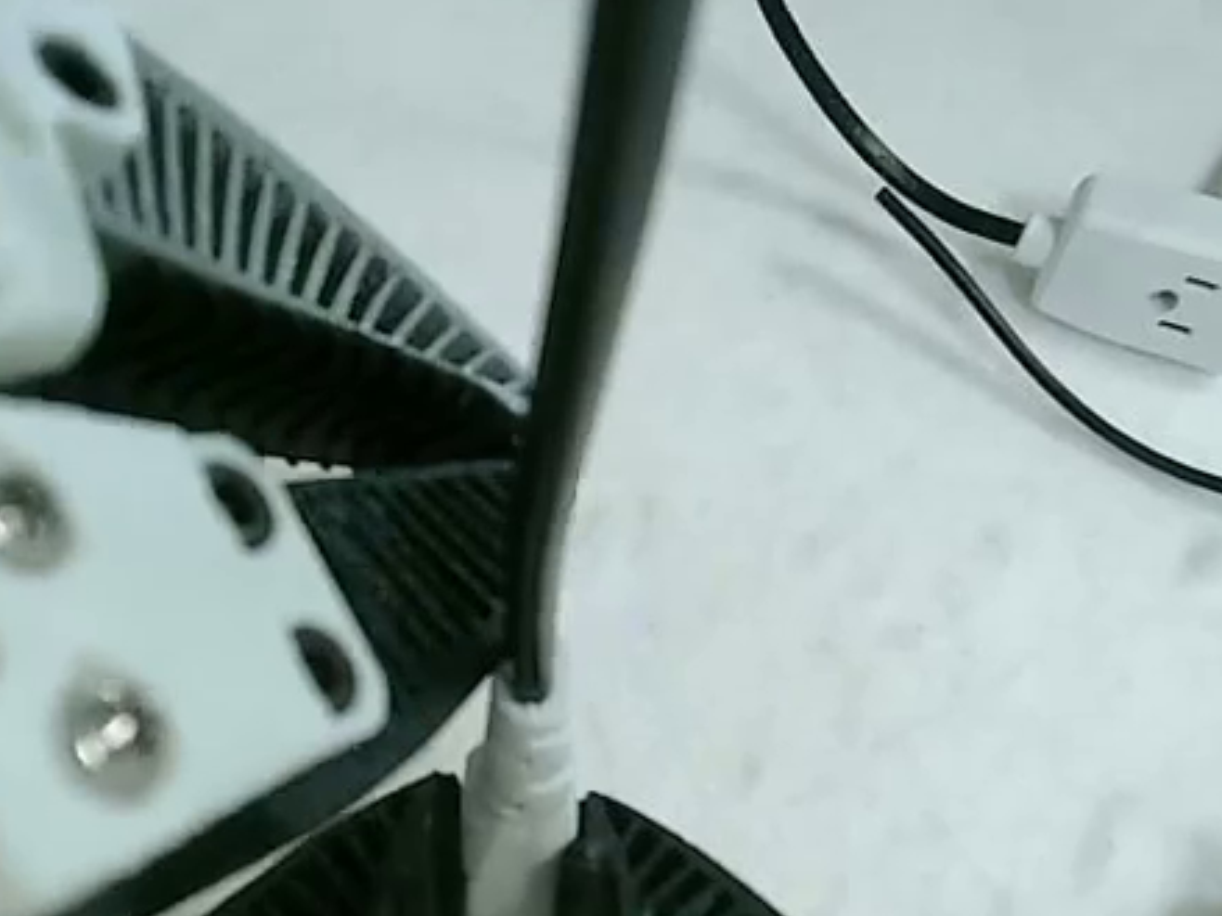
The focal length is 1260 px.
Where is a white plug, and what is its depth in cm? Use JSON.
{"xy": [1184, 277], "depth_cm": 26.4}
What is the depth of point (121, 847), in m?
0.066
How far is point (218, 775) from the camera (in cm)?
7.3
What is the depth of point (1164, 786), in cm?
24.6
